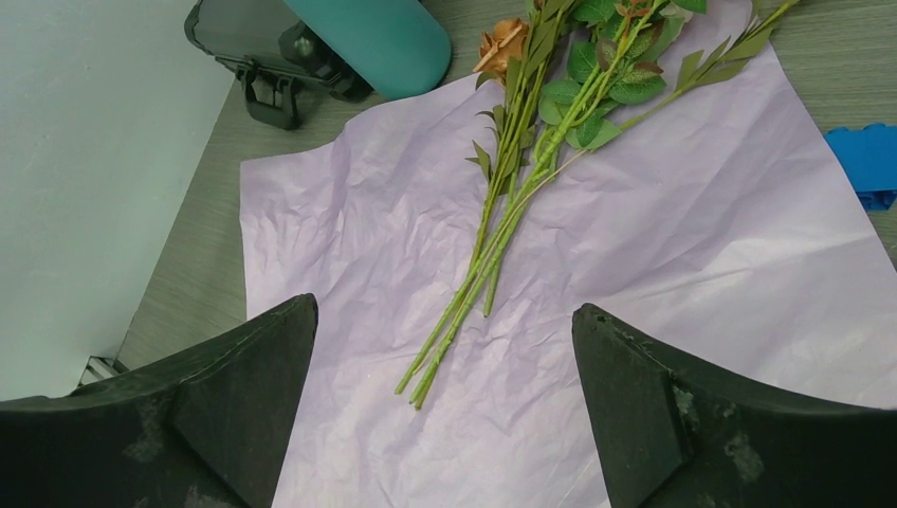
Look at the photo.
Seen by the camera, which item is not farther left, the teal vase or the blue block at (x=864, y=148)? the blue block
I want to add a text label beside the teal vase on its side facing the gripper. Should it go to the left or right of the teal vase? right
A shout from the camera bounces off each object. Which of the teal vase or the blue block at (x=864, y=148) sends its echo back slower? the teal vase
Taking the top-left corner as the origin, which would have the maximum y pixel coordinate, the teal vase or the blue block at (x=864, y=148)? the blue block
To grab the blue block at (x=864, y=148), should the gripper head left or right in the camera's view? right
